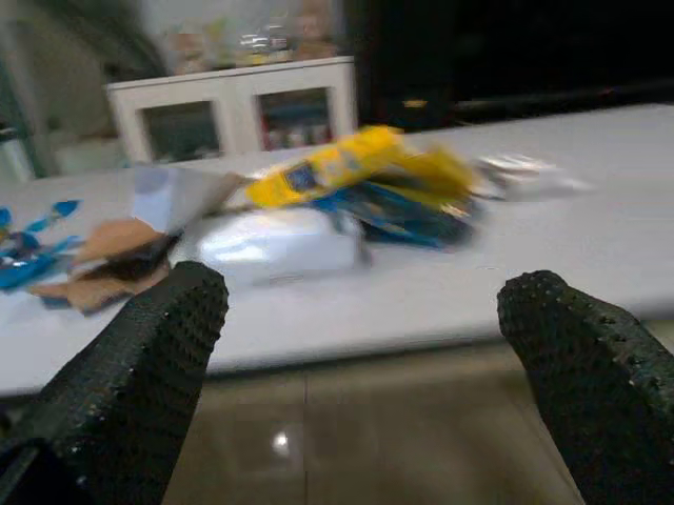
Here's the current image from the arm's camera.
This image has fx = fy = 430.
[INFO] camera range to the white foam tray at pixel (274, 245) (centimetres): 33.6
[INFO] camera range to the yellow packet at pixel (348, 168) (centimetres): 33.9
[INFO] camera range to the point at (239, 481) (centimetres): 84.9
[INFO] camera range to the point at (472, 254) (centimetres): 34.5
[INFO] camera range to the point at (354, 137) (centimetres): 33.0
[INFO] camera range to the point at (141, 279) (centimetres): 34.6
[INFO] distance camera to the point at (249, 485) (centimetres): 85.4
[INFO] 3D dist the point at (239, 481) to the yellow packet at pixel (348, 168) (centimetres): 76.1
